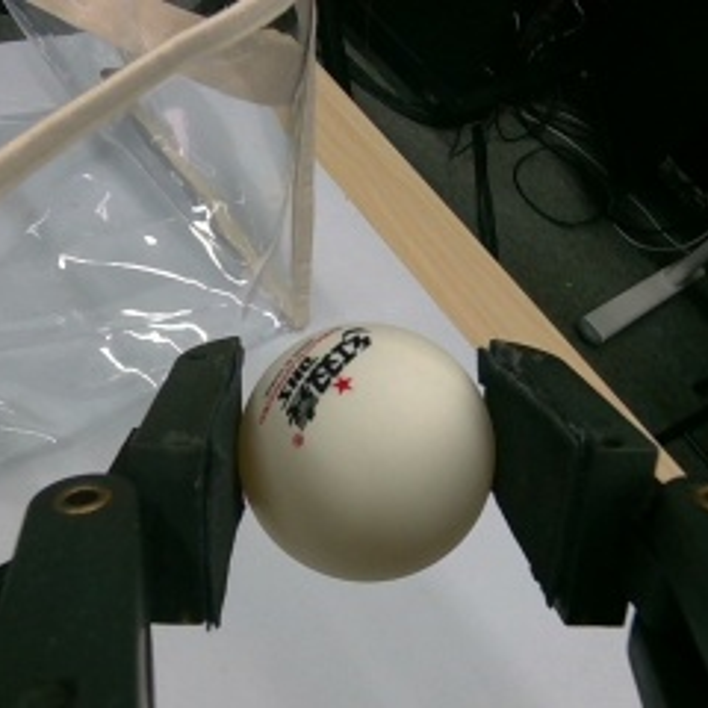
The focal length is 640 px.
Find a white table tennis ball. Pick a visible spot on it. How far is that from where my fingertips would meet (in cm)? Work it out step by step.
Where the fingertips would meet: at (362, 390), depth ~ 11.2 cm
White table tennis ball: at (367, 438), depth ~ 8.5 cm
Ahead = object depth - fingertip depth = 8.5 - 11.2 = -2.7 cm
Right of the fingertips ~ -0.1 cm
Down from the fingertips ~ 0.5 cm
Distance = sqrt(ahead**2 + right**2 + down**2) = sqrt((-2.7)**2 + (-0.1)**2 + 0.5**2) = 2.7 cm
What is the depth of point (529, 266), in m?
1.464
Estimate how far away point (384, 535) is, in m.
0.086
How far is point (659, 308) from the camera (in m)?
1.510
